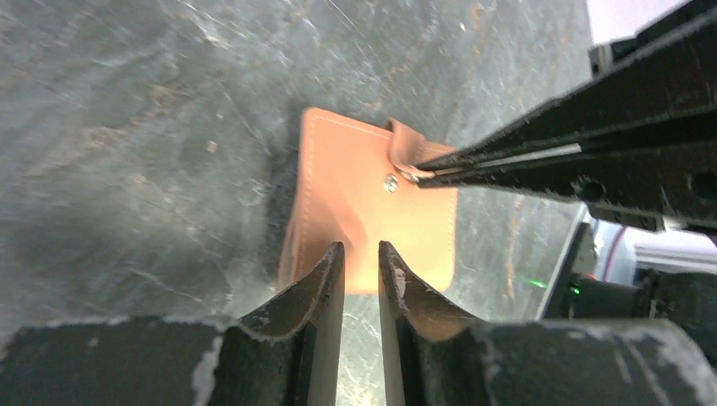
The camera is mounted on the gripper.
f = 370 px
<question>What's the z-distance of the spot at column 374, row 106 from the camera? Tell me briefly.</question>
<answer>It's about 18.5 centimetres away.</answer>
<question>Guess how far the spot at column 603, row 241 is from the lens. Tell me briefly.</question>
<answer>The depth is 49.0 centimetres.</answer>
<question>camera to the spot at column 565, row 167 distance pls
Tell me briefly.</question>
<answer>Depth: 12.5 centimetres.</answer>
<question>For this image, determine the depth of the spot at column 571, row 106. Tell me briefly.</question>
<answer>Approximately 11.9 centimetres.</answer>
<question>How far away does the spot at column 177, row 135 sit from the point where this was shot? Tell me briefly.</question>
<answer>I'd estimate 12.2 centimetres.</answer>
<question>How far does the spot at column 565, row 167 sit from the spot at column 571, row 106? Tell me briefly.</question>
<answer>Approximately 2.0 centimetres.</answer>
